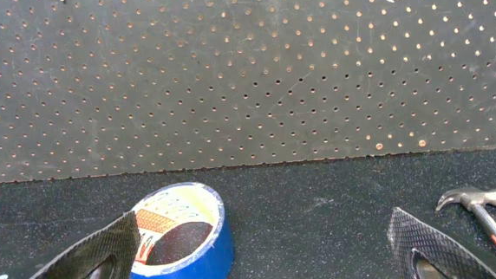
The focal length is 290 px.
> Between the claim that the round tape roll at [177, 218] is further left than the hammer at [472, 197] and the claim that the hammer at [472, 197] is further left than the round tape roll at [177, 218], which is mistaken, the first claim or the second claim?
the second claim
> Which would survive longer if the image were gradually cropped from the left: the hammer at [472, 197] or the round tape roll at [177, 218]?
the hammer
